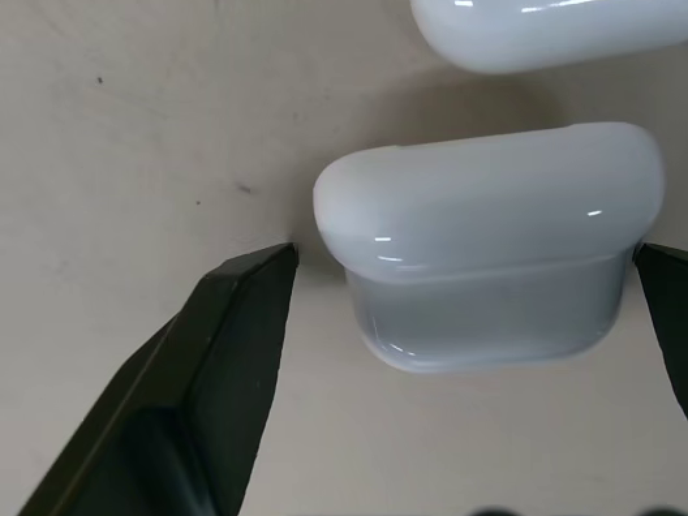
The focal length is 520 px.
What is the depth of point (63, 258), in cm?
10.1
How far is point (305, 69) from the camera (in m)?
0.085
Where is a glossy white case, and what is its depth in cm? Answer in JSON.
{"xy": [485, 249], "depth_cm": 7.3}
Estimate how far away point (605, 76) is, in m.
0.084
